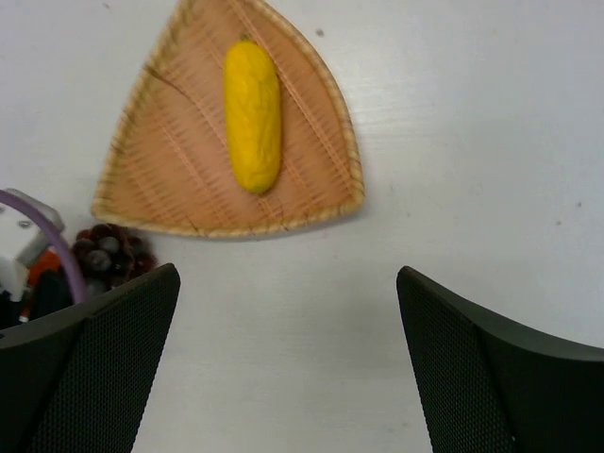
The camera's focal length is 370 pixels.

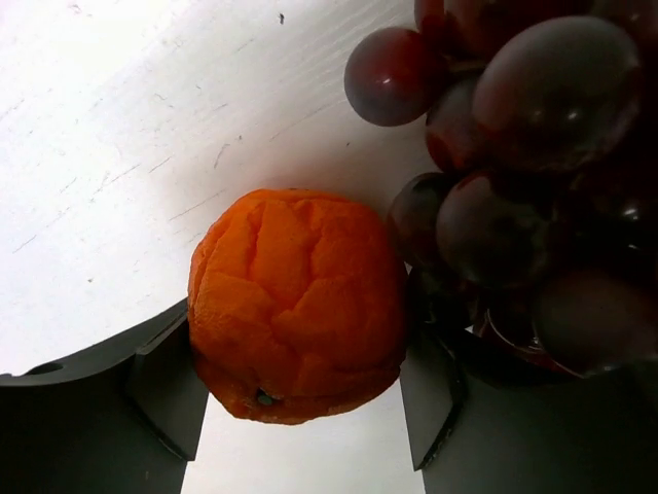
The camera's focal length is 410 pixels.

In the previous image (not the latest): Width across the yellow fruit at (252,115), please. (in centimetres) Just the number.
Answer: 4.6
